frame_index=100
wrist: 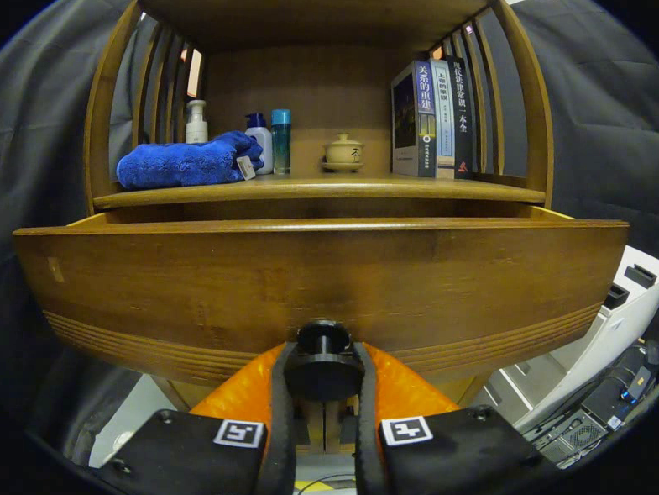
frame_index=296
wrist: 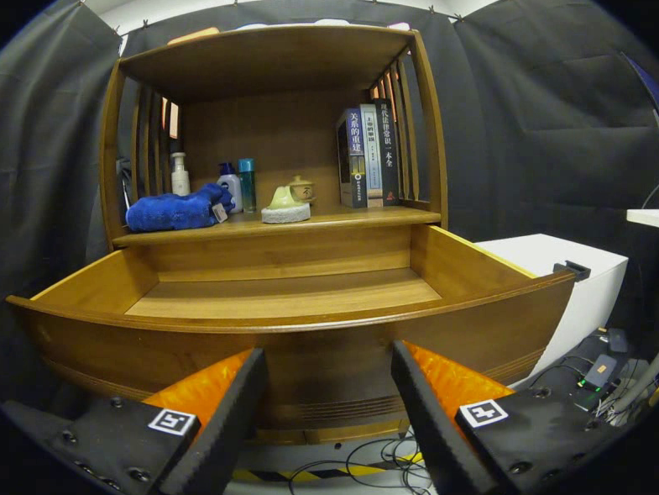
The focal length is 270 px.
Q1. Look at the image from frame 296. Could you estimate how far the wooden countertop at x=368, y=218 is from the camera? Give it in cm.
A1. About 40.8 centimetres

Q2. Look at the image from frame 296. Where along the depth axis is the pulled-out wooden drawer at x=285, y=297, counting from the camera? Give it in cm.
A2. About 41.4 centimetres

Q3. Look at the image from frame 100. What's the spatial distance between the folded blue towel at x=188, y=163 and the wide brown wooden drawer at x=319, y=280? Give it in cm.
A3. About 23.5 centimetres

